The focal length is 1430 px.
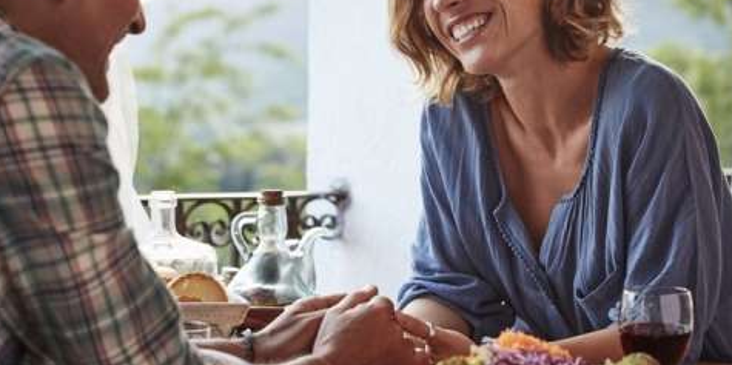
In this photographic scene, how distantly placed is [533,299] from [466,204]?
212 millimetres

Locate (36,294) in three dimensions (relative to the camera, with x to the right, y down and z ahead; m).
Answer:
(-0.28, 0.09, 1.20)

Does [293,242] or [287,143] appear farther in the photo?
[287,143]

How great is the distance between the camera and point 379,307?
64.7 inches

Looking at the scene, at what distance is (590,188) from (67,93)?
1137mm

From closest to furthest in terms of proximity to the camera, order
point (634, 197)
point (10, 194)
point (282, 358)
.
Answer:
point (10, 194), point (282, 358), point (634, 197)

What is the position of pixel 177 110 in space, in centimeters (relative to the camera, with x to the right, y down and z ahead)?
(-199, -77, 1508)

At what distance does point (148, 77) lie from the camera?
1502 centimetres

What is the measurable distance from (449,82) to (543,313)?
1.53 ft

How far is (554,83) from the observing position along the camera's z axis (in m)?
2.32

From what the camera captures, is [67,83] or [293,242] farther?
[293,242]

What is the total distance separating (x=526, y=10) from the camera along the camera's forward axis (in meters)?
2.33

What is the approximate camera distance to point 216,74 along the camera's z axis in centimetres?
1532

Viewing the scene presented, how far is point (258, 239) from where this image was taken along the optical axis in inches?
88.9

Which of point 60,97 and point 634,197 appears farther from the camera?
point 634,197

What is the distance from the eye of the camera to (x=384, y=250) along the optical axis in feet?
16.0

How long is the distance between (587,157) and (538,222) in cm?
16

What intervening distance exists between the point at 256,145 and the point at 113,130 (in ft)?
41.0

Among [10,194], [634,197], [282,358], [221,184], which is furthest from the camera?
[221,184]

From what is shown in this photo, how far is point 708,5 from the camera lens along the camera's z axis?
1237 centimetres

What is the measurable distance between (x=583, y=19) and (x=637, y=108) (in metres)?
0.28

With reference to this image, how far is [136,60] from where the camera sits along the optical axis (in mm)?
15306

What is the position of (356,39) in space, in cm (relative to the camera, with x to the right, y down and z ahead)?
(-3, -48, 480)
